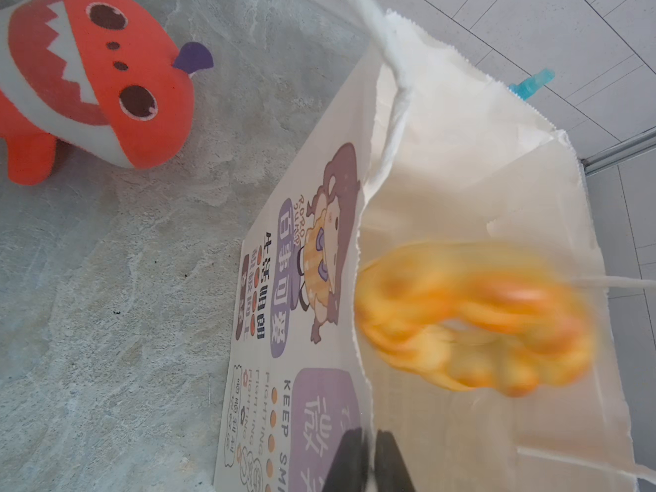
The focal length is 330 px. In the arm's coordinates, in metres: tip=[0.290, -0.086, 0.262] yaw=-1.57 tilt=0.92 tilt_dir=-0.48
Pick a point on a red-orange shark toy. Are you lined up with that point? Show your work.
Red-orange shark toy: at (69, 68)
Where the gripper would land if lowered vertically: (311, 424)
Error right in the picture ≈ -0.129 m
Error up in the picture ≈ 0.196 m
Picture right, in the arm's axes = (cos(yaw), sin(yaw)) = (cos(-1.57), sin(-1.57)) = (0.001, -1.000)
Picture up, in the arm's axes = (-sin(yaw), cos(yaw)) = (1.000, 0.001)
Move = error right * picture right + error up * picture up = -0.129 * (0.001, -1.000) + 0.196 * (1.000, 0.001) = (0.196, 0.129) m
Target = tip + move = (0.290, -0.086) + (0.196, 0.129) = (0.486, 0.043) m
Length of the move = sqrt(0.196^2 + 0.129^2) = 0.235 m
Lined up (within 0.02 m)? 0.235 >= 0.02, so no
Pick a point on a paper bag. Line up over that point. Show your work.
Paper bag: at (484, 179)
Where the gripper would land if lowered vertically: (311, 424)
Error right in the picture ≈ 0.122 m
Error up in the picture ≈ 0.133 m
Picture right, in the arm's axes = (cos(yaw), sin(yaw)) = (cos(-1.57), sin(-1.57)) = (0.001, -1.000)
Picture up, in the arm's axes = (-sin(yaw), cos(yaw)) = (1.000, 0.001)
Move = error right * picture right + error up * picture up = 0.122 * (0.001, -1.000) + 0.133 * (1.000, 0.001) = (0.133, -0.122) m
Target = tip + move = (0.290, -0.086) + (0.133, -0.122) = (0.423, -0.208) m
Length of the move = sqrt(0.133^2 + (-0.122)^2) = 0.180 m
Lined up to begin with (within 0.02 m)? 0.180 >= 0.02, so no
